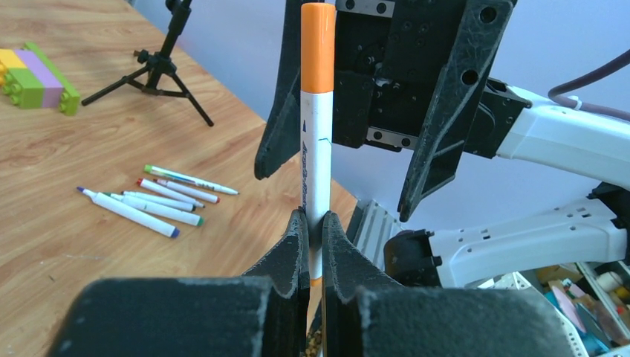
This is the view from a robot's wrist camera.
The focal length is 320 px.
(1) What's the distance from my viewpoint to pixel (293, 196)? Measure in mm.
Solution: 569 mm
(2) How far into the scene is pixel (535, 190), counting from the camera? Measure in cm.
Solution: 64.6 cm
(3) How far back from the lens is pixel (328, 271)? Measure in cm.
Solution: 8.4 cm
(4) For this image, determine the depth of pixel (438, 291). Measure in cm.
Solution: 3.4 cm
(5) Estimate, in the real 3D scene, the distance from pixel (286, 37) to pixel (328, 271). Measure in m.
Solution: 0.152 m
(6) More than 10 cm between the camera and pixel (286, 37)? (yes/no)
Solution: Yes
